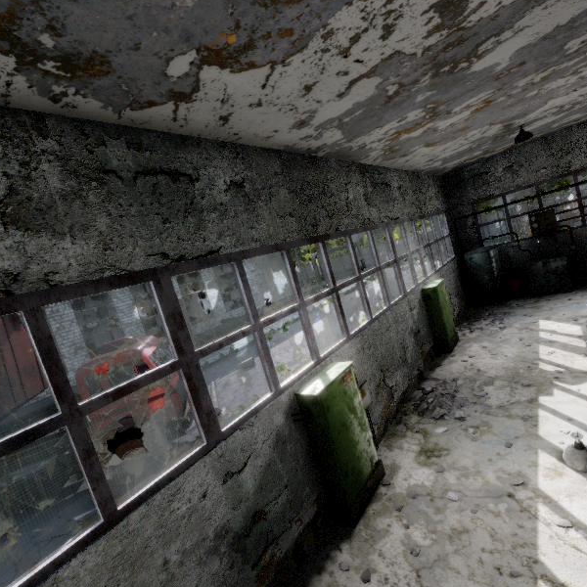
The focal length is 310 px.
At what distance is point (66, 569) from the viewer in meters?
2.78

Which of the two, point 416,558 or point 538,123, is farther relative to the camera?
point 538,123

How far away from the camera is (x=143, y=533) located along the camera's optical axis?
10.9ft

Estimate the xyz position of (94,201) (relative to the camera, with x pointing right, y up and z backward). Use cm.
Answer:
(-224, 104, -351)

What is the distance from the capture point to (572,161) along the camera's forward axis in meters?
13.8

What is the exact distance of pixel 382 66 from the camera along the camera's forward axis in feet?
14.4

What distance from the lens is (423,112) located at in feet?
21.7

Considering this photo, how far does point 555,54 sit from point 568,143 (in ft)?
35.9

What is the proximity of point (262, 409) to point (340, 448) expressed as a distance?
168 centimetres

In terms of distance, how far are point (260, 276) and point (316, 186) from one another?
31963 mm

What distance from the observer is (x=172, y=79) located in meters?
3.39

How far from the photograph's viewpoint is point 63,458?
853 centimetres

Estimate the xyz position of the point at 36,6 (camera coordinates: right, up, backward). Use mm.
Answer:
(-1823, 2033, -2229)

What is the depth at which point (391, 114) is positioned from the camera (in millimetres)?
6255

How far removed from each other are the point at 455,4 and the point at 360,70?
3.89 feet

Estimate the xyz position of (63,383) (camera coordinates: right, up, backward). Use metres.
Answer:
(-2.28, -0.90, -3.04)

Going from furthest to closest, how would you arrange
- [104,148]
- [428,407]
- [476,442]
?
1. [428,407]
2. [476,442]
3. [104,148]

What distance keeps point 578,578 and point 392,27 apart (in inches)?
273

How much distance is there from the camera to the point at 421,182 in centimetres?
1364

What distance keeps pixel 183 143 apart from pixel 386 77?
3.16 metres

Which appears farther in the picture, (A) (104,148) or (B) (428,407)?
(B) (428,407)

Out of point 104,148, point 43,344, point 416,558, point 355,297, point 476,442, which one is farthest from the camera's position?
point 355,297

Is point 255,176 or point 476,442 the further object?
point 476,442
